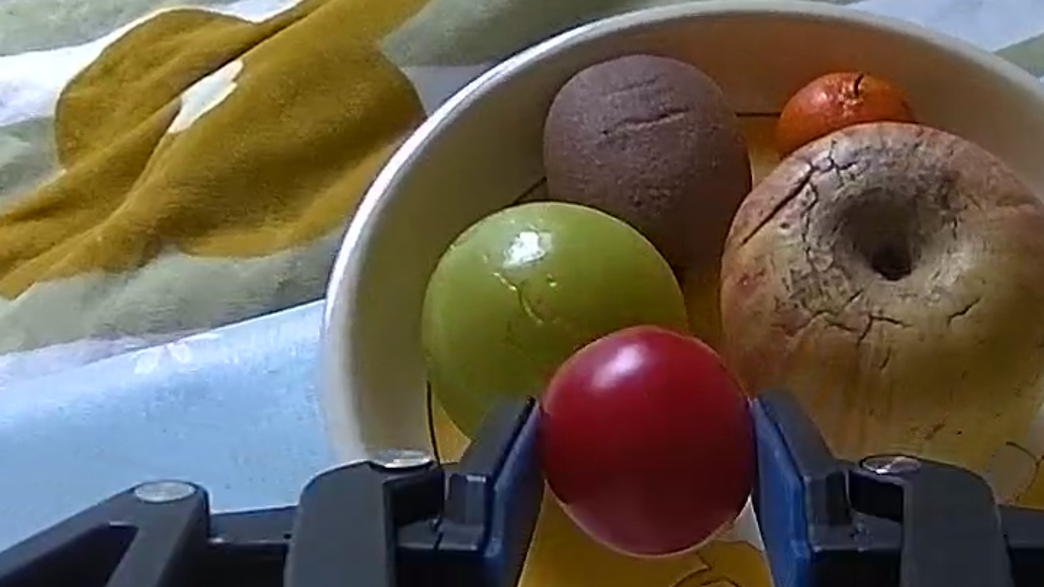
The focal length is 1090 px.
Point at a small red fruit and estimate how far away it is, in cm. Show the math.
Pixel: (646, 443)
Endpoints: (585, 348), (711, 536)
Size in the image = √((711 - 585)² + (536 - 348)²) = 226 px
Physical size ≈ 3.1 cm
Depth = focal length × physical size / size in the image = 1090 × 3.1 / 226 = 15.0 cm
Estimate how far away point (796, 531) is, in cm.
10.8
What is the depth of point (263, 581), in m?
0.10
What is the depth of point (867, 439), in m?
0.19
